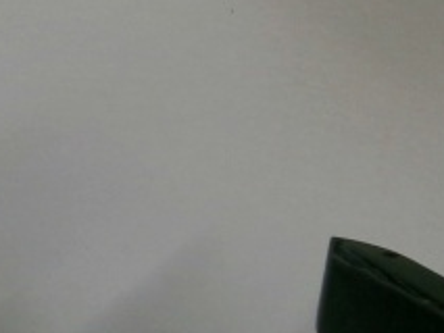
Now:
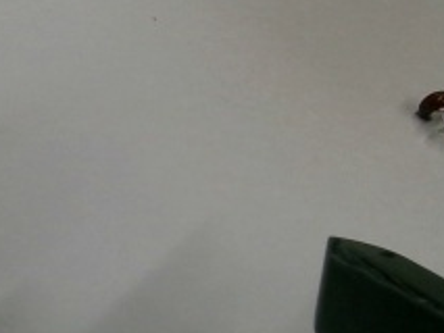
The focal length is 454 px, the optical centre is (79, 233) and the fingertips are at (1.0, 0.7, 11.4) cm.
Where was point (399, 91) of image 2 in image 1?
out of view
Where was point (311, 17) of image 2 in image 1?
[373, 15]
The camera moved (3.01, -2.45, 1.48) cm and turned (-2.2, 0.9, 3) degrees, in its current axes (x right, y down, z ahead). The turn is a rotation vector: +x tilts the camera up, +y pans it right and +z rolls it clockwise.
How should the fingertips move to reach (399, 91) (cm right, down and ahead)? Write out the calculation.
Match in image 1: out of view, so can't triangulate
Depth by eye ~ 18.4 cm
Right of the camera = (x - centre x) * depth / focal length = (399 - 79) * 18.4 / 454 = 13.0 cm
Down from the camera = (y - centre y) * depth / focal length = (91 - 233) * 18.4 / 454 = -5.8 cm
Offset = (right, down, depth) - fingertips = (13.0, -5.8, 18.4) - (1.0, 0.7, 11.4) = (12.0, -6.5, 7.0) cm
Between the fingers? no
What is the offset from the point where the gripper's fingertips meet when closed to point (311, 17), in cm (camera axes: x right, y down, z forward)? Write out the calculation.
Match in image 1: (373, 15)
Lens distortion: small
With the camera's turn undone = (373, 15) rotated by (2.2, -0.9, -3) degrees = (356, -20)
Shift in x = 356 - 311 = 45 px
Pixels from centre = 356 - 79 = 277 px
Depth = (focal length * move right - pixels from centre * move ahead) / shift = (454 * 3.01 - 277 * 1.48) / 45 = (1366.54 - 409.96) / 45 = 956.58 / 45 = 21.3 cm
Right of the camera ~ 11.0 cm
Down from the camera ~ -10.3 cm
Offset = (right, down, depth) - fingertips = (11.0, -10.3, 21.3) - (1.0, 0.7, 11.4) = (10.0, -11.0, 9.9) cm
Between the fingers? no
